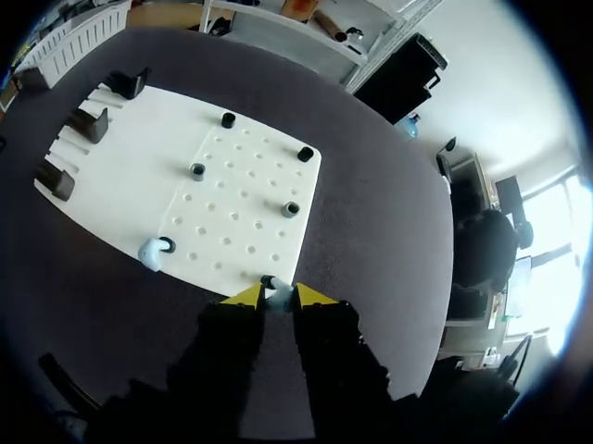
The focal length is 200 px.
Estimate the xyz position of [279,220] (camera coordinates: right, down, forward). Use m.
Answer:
(-0.005, 0.004, 0.164)

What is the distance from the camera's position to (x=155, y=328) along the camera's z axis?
4.22 inches

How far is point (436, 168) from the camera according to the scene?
1795mm

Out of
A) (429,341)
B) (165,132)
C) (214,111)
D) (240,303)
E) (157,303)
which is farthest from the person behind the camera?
(429,341)

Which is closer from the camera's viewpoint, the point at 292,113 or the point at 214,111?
the point at 214,111

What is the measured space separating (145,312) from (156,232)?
0.212 feet

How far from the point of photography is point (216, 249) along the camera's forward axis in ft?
0.454

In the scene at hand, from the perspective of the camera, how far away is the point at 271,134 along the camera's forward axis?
183 mm

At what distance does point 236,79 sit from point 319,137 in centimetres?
13.0

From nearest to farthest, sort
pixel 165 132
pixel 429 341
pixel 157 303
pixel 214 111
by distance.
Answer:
pixel 157 303 < pixel 165 132 < pixel 214 111 < pixel 429 341

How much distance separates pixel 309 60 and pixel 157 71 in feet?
5.423

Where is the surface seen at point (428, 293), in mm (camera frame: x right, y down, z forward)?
(234, 128, 238)

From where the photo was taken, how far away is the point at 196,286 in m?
0.130

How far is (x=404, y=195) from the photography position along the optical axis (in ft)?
0.850

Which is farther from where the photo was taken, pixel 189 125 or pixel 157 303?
pixel 189 125

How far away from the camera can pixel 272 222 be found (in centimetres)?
16.1

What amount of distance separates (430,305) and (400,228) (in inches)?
6.23

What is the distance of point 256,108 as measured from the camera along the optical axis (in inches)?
7.62

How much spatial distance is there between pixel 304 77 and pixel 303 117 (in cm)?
9.9

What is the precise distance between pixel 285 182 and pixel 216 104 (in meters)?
0.117

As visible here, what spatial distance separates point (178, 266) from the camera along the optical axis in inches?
4.89

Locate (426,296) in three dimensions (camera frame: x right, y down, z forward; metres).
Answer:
(0.227, 0.130, 0.234)

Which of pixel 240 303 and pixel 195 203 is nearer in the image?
pixel 240 303
